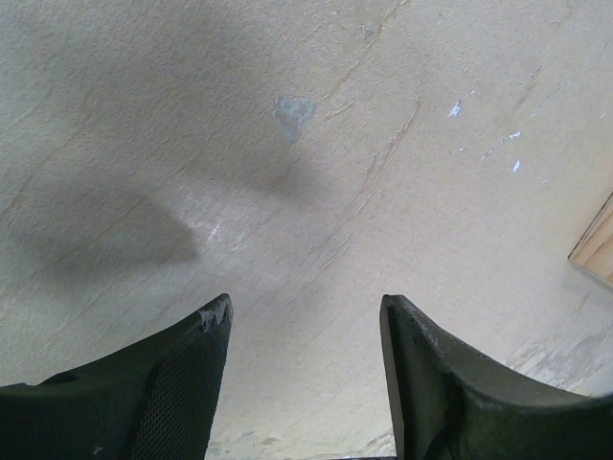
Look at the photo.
How far away does the spot at (513, 303) sit from the point where this was shot? Answer in mm. Digits only.
312
hey which is further back, the spot at (139, 352) or the spot at (585, 149)
spot at (585, 149)
How far is the spot at (535, 136) from where the picture was taken? Answer in mm. Digits only.
231
the spot at (430, 221) or the spot at (368, 377) nearer to camera
spot at (430, 221)
Distance, the spot at (535, 136) to the spot at (139, 352)? Answer in mm. Digits only.
234
